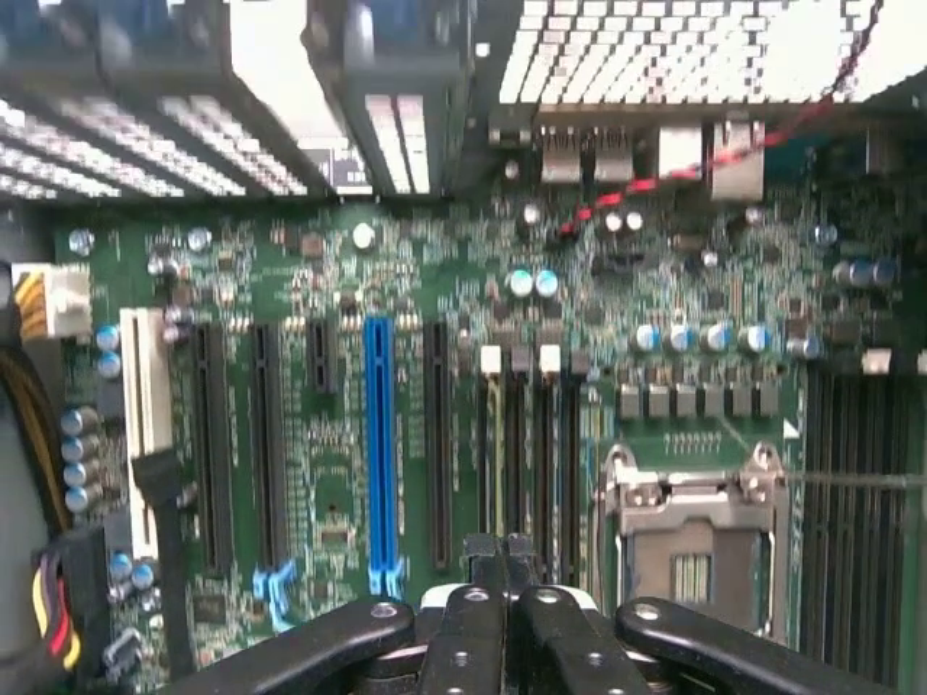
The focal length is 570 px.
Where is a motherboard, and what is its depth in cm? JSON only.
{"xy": [378, 382], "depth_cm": 20.3}
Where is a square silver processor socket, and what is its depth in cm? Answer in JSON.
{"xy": [697, 546], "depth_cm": 21.5}
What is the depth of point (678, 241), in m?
0.21
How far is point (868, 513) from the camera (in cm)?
21.8
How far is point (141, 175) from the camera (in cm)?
16.7
